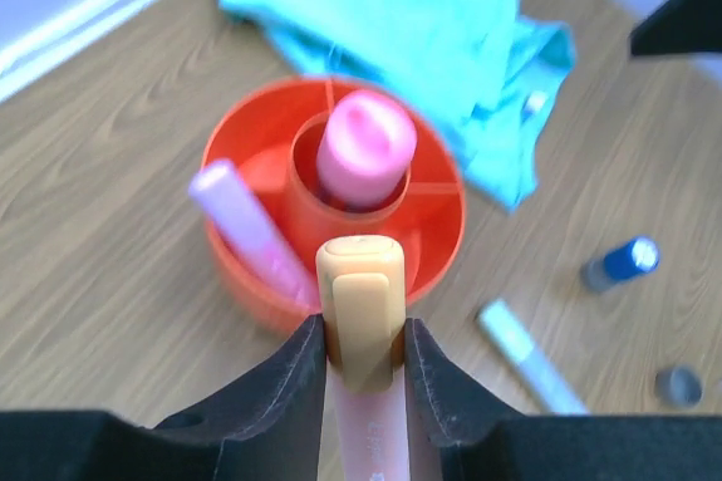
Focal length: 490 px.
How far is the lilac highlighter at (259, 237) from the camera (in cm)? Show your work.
Real size ≈ 2.4 cm
Opposite edges: (236, 254), (275, 227)
Size in the image = √((275 - 236)² + (254 - 227)²) = 47 px
Distance from the camera = focal length × real size / size in the image = 490 × 2.4 / 47 = 25.0 cm
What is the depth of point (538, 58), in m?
0.489
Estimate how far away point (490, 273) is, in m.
0.396
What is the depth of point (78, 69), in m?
0.356
